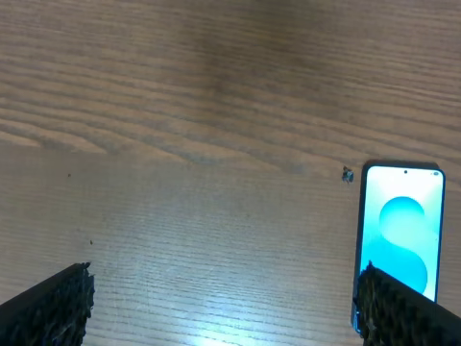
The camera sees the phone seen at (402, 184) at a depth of 0.28 m.
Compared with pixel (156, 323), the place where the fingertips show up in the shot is higher.
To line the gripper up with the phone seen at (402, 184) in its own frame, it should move 0.16 m to the right and 0.06 m down.
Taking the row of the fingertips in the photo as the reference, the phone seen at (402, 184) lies above it.
